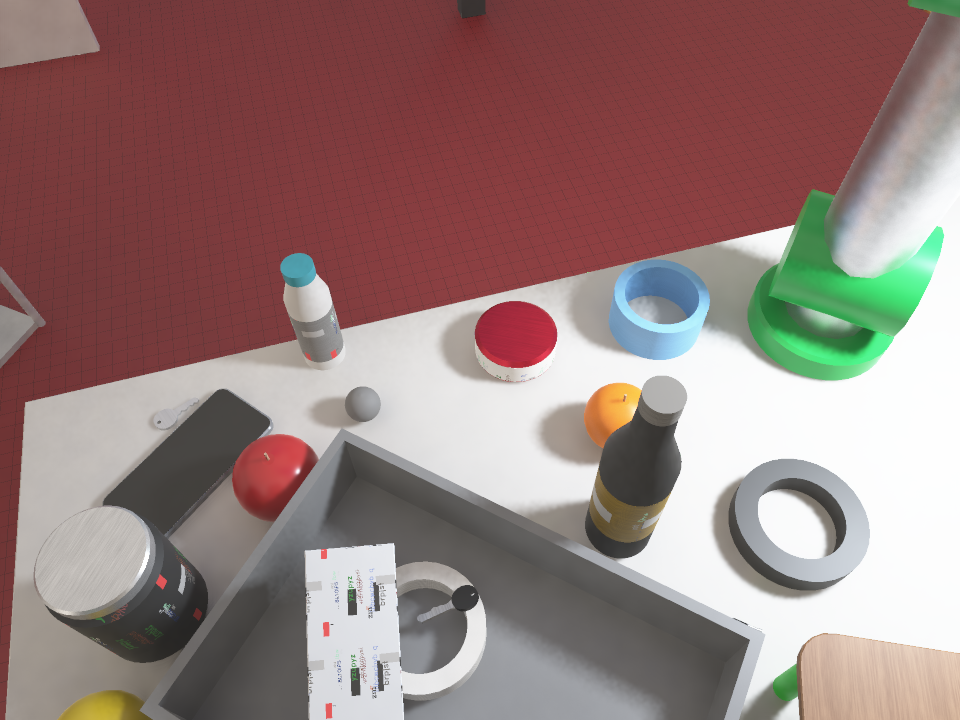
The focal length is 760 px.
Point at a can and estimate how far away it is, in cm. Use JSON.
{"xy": [515, 341], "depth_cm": 77.4}
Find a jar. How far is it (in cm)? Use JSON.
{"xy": [121, 584], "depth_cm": 54.1}
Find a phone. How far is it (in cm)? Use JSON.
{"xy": [191, 461], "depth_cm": 73.4}
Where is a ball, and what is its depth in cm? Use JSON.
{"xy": [362, 404], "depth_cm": 73.8}
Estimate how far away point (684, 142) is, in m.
2.162
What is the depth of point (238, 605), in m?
0.606
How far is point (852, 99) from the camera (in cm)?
225.6
